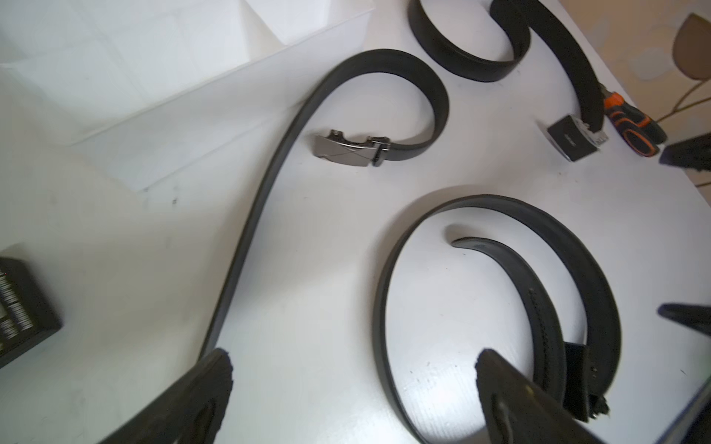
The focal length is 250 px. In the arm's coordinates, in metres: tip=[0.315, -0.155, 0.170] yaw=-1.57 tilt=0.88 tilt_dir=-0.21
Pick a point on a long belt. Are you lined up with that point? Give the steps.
Long belt: pixel (270, 172)
Spot straight below the gripper: (316, 340)
Offset right in the picture ≈ -0.056 m
Offset up in the picture ≈ 0.146 m
Picture right, in the arm's axes = (cos(yaw), sin(yaw)) = (cos(-1.57), sin(-1.57)) = (0.001, -1.000)
Picture up, in the arm's axes = (-sin(yaw), cos(yaw)) = (1.000, 0.001)
Move = offset right · picture right + offset up · picture up = -0.056 · (0.001, -1.000) + 0.146 · (1.000, 0.001) = (0.146, 0.056) m
Goal = tip + move = (0.315, -0.155) + (0.146, 0.056) = (0.461, -0.099) m
Distance to move = √(0.146² + 0.056²) = 0.156 m
Lined up (within 0.02 m)? 0.156 ≥ 0.02, so no
